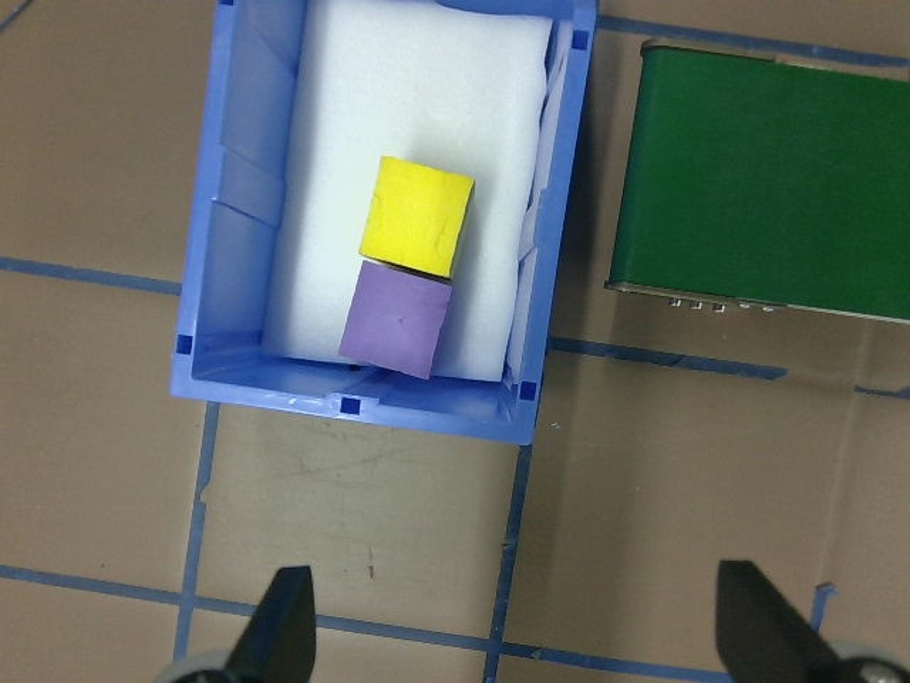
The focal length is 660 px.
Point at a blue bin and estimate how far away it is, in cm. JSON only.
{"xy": [222, 366], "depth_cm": 40.0}
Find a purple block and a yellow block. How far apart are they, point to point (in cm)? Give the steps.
Purple block: pixel (395, 313), depth ≈ 40.6 cm
Yellow block: pixel (418, 207), depth ≈ 40.5 cm
Gap in the image plane ≈ 6.7 cm
Depth gap = 40.6 − 40.5 = 0.1 cm
Total distance = √(gap in the image plane² + depth gap²) = √(6.7² + 0.1²) = 6.7 cm
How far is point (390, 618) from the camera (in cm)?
50.5
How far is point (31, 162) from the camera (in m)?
0.499
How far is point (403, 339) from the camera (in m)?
0.406
